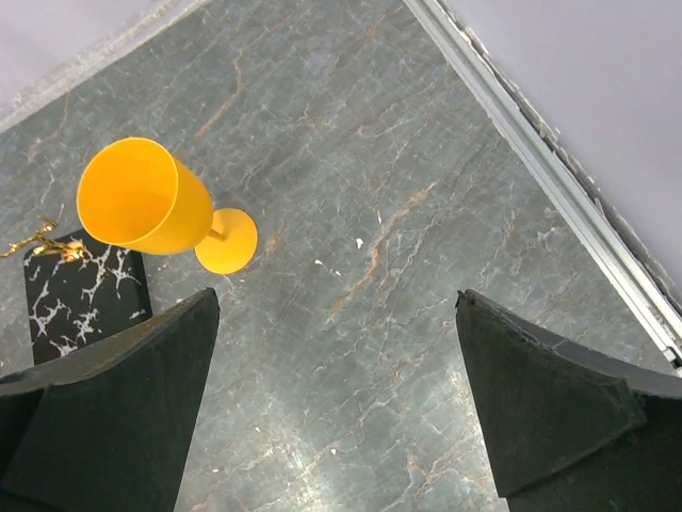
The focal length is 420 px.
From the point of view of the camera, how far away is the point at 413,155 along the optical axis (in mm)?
441

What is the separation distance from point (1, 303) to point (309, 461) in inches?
16.53

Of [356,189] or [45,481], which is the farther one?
[356,189]

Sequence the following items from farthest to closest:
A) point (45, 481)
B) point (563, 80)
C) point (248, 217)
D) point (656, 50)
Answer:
1. point (248, 217)
2. point (563, 80)
3. point (656, 50)
4. point (45, 481)

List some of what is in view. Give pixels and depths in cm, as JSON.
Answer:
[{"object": "orange goblet", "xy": [139, 197], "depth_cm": 35.8}]

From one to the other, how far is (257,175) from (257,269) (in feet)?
0.353

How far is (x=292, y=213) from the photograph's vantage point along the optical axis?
45.4cm

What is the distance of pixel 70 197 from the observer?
512mm

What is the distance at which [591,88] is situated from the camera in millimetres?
354

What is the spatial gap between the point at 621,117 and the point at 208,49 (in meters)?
0.460

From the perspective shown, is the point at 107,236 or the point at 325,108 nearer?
the point at 107,236

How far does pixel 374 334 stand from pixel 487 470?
0.157 m

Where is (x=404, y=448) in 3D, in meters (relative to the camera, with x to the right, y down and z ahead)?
(0.059, 0.178, 0.386)

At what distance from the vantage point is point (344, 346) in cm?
41.5

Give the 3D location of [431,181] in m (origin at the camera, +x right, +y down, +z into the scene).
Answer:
(0.094, -0.078, 0.432)

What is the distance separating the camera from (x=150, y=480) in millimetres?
97

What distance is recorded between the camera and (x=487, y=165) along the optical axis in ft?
1.393

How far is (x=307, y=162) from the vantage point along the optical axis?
46.2cm
